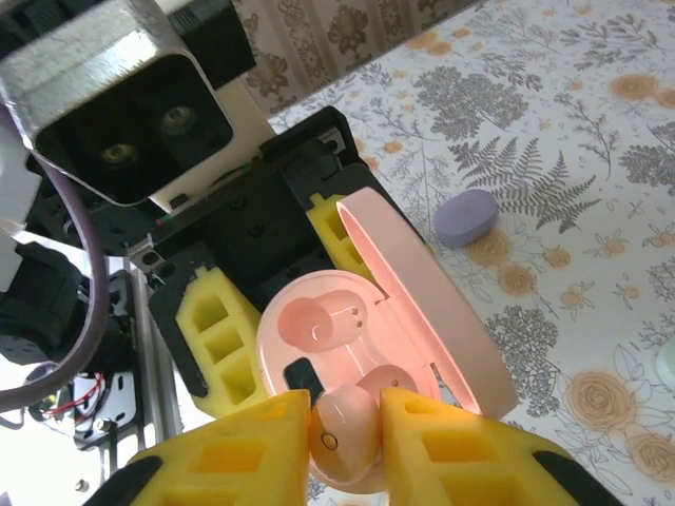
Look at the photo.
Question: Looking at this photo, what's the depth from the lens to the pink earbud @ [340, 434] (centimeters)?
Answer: 8.2cm

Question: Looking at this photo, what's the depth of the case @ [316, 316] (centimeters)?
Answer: 11.6cm

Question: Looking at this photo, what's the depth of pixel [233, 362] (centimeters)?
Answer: 12.2cm

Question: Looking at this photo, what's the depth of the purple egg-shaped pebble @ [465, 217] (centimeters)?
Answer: 36.6cm

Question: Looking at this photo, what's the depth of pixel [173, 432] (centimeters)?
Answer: 37.1cm

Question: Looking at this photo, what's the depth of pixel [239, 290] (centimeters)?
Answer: 15.3cm

